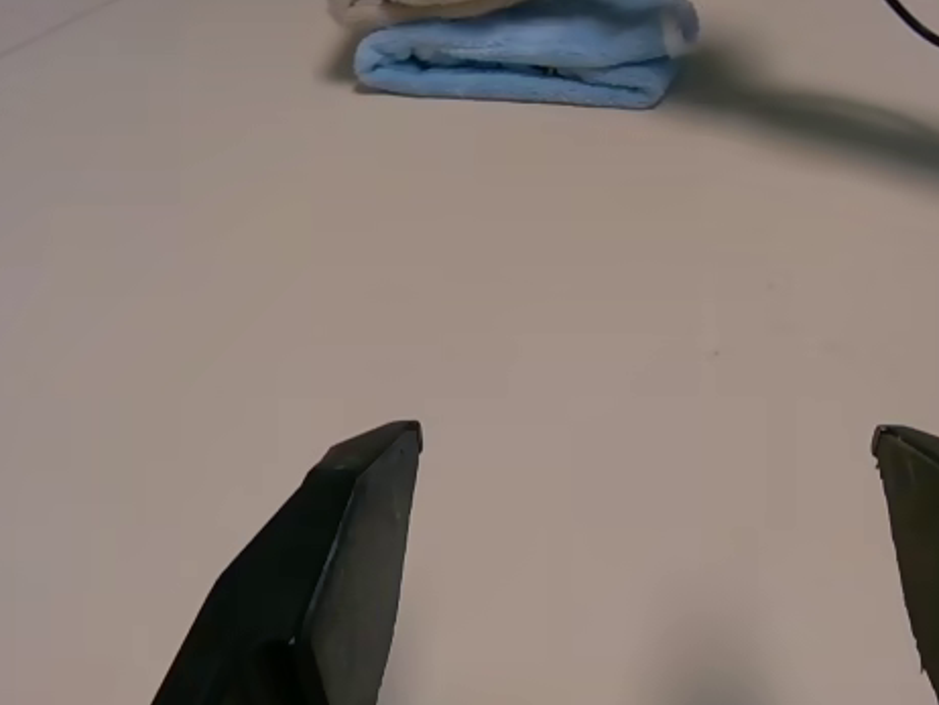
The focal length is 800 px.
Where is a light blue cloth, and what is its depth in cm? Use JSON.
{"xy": [596, 41], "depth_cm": 39.5}
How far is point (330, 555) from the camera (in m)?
0.086
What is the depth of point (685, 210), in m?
0.315
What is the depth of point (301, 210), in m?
0.316
